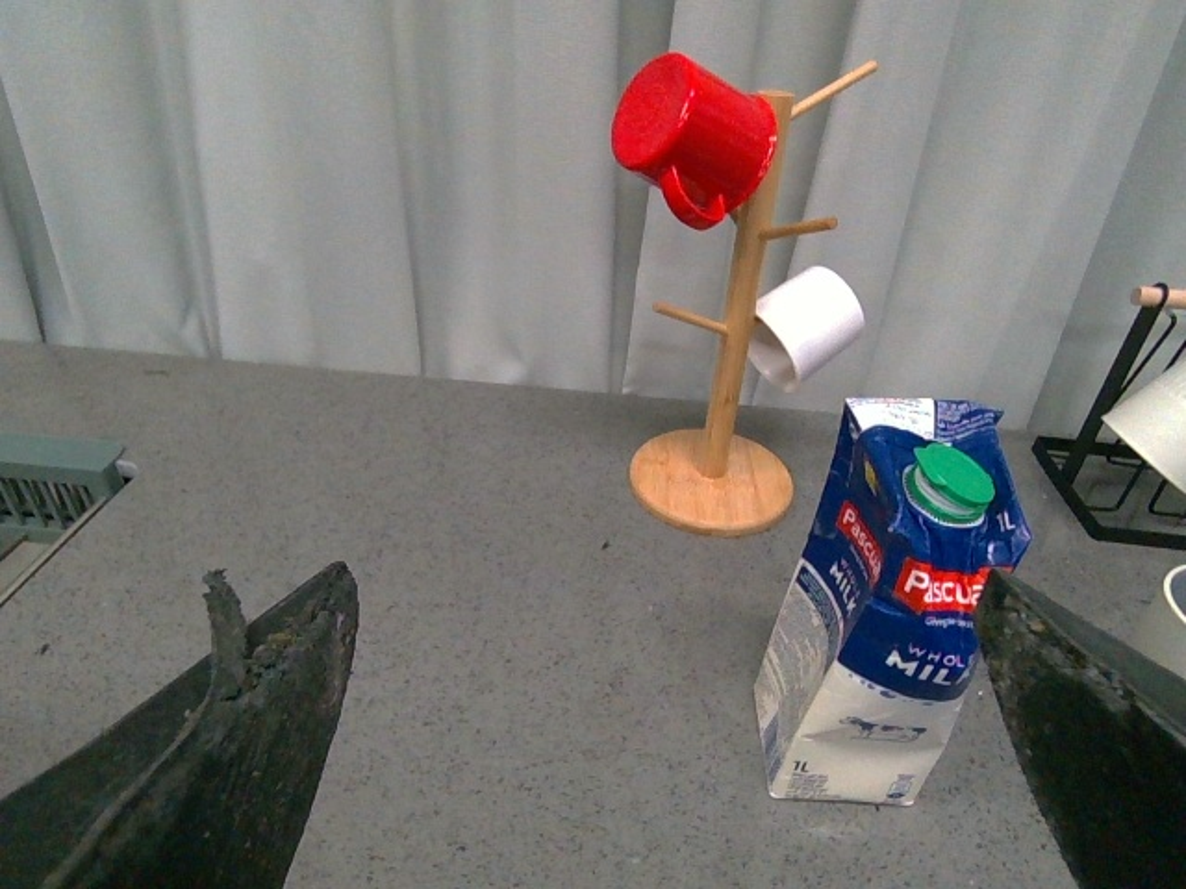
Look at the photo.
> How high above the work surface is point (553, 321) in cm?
6.8cm.
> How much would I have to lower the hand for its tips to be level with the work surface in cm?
28.0cm.
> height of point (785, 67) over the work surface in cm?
29.0cm.
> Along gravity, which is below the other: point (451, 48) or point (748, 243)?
Point (748, 243).
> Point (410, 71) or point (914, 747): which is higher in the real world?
Point (410, 71).
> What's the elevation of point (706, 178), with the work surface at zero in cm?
25.1cm.
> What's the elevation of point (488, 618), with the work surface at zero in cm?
0.0cm.
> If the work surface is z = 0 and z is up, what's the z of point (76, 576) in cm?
0.0cm.
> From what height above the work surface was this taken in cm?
35.2cm.
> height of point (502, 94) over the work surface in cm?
25.6cm.
